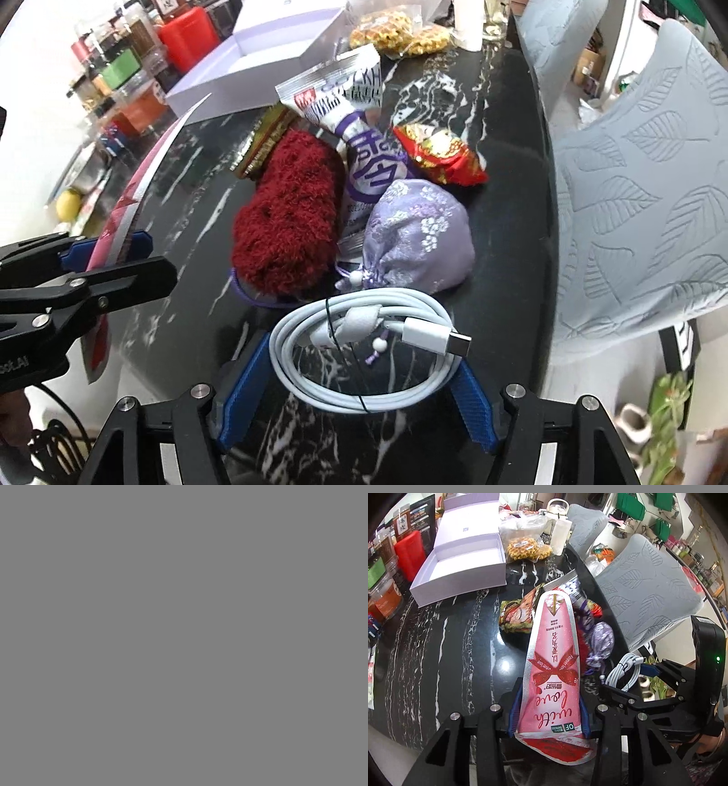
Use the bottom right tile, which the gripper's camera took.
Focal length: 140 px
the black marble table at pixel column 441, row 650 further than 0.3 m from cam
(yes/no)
No.
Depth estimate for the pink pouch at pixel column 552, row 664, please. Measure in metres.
The pink pouch at pixel column 552, row 664 is at a depth of 0.095 m.
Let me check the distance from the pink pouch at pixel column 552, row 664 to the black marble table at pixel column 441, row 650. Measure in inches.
The distance separating the pink pouch at pixel column 552, row 664 and the black marble table at pixel column 441, row 650 is roughly 7.8 in.
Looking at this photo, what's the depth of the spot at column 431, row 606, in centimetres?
The camera is separated from the spot at column 431, row 606 by 21.1 cm.
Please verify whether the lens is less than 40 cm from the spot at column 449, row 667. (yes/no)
Yes.
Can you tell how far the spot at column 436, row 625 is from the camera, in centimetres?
In this image, the depth of the spot at column 436, row 625 is roughly 19.8 cm.
